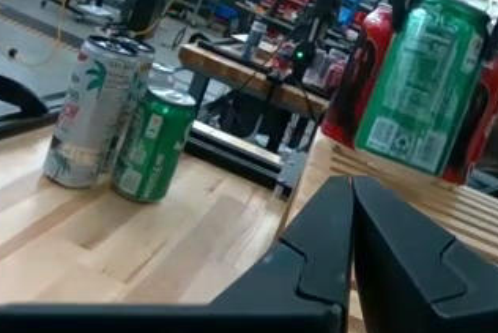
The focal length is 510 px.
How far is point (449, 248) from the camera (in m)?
0.072
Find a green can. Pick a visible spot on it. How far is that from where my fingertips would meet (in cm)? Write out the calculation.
Where the fingertips would meet: at (354, 201), depth: about 11.0 cm
Green can: at (419, 82), depth: about 35.0 cm
Forward = object depth - fingertip depth = 35.0 - 11.0 = 24.0 cm
Right of the fingertips: about 6.7 cm
Down from the fingertips: about -3.9 cm
Distance = sqrt(forward^2 + right^2 + down^2) = sqrt(24.0^2 + 6.7^2 + (-3.9)^2) = 25.2 cm
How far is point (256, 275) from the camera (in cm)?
6.4
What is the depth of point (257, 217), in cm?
67.2
